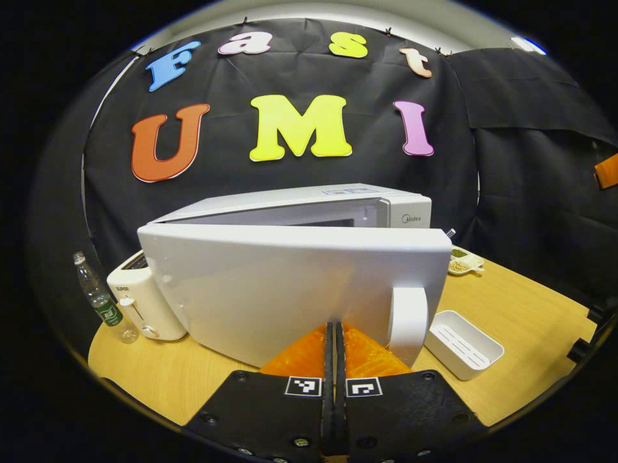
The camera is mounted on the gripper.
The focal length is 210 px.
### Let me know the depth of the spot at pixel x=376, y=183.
69.5 cm

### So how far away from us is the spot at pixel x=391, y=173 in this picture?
69.6 cm

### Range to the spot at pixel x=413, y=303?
10.4 cm

